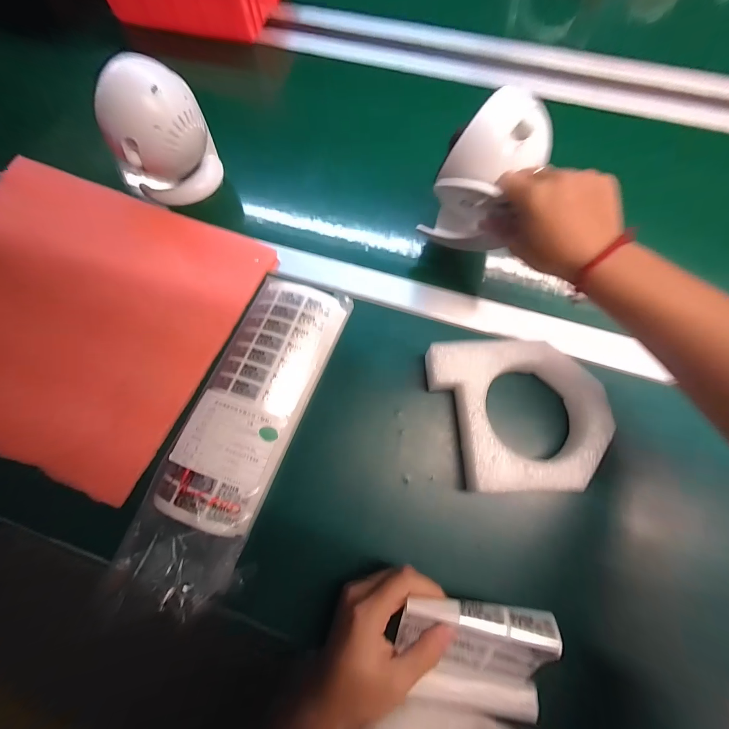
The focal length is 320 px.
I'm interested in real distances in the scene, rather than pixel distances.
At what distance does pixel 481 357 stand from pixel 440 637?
0.23 m

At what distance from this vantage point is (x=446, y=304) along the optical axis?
18.08 inches

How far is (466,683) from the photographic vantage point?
0.856 ft

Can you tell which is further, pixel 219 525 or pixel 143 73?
pixel 143 73

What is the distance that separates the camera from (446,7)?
37.05 inches

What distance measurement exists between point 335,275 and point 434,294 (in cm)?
14.6

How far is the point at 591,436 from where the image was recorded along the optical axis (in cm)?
30.4

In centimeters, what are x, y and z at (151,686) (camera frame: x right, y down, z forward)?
(-29.7, 44.9, 44.5)

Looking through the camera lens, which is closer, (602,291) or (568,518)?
(602,291)

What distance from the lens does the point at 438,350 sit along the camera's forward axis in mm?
332

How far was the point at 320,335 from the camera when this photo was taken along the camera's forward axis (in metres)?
0.36

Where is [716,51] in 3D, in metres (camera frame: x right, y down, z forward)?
(0.855, -0.762, 0.776)

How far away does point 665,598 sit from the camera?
315 millimetres

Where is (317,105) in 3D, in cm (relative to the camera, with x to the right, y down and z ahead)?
(-9.1, -49.8, 61.3)

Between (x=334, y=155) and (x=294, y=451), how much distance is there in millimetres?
617

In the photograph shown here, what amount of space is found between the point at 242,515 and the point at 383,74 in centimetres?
78.2

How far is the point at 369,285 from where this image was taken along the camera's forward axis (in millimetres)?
459

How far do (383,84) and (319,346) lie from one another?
0.59 meters

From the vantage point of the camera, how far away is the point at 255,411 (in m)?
0.32

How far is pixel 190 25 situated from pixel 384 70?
351 mm

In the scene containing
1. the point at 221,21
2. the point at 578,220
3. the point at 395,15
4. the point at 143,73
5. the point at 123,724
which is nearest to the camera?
the point at 578,220

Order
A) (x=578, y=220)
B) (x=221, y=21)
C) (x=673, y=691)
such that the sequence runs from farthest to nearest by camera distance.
(x=221, y=21) → (x=673, y=691) → (x=578, y=220)

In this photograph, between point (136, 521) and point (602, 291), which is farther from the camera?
point (136, 521)
